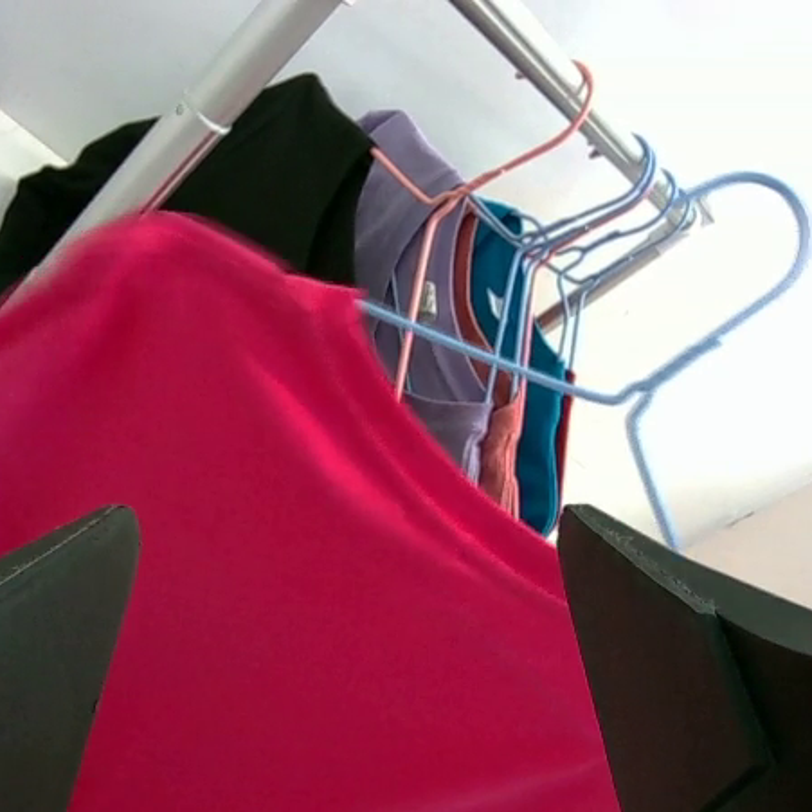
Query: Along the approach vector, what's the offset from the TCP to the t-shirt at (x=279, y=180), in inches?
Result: 13.9 inches
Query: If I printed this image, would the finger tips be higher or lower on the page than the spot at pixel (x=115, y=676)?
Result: Higher
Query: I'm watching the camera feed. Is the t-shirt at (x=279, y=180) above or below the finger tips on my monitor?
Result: Above
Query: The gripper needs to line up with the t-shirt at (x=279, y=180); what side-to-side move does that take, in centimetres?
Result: Left 5.7 centimetres
